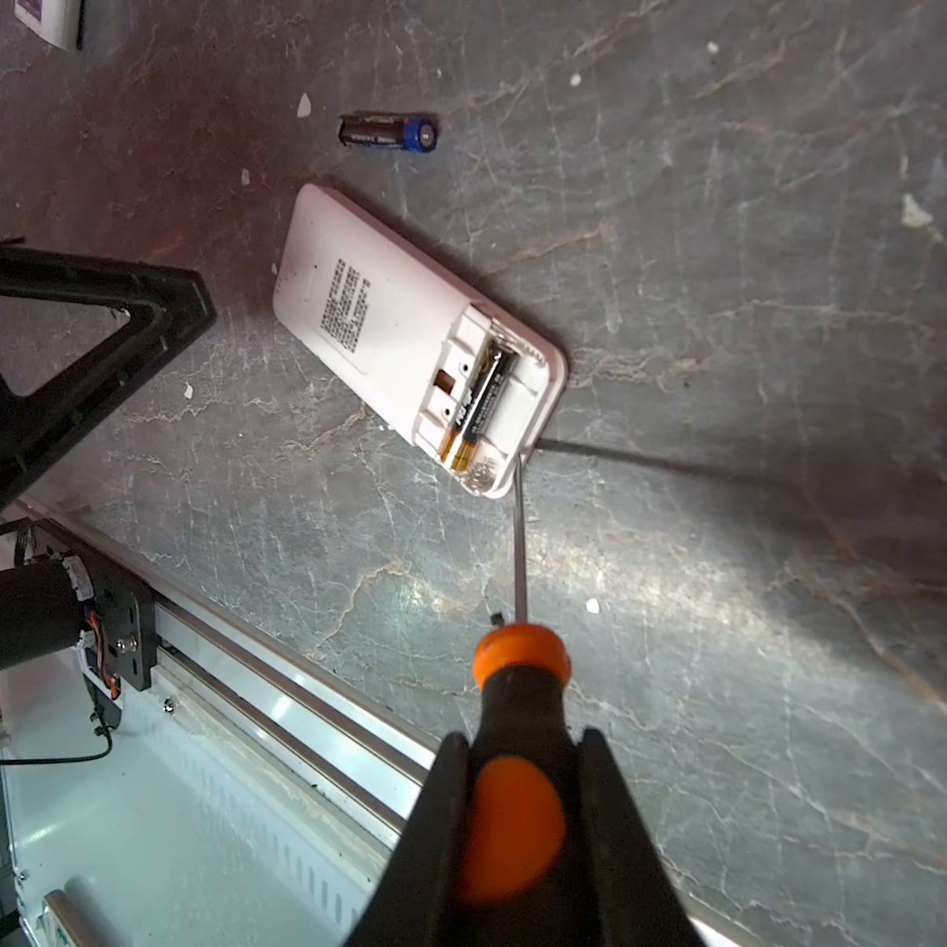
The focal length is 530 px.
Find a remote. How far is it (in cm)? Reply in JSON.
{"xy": [371, 320], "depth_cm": 18.8}
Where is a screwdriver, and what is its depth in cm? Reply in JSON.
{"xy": [515, 778], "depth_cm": 7.2}
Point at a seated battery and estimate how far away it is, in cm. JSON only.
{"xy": [482, 394], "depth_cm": 17.4}
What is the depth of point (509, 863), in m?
0.07
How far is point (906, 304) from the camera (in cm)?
11.9
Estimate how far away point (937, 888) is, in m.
0.13
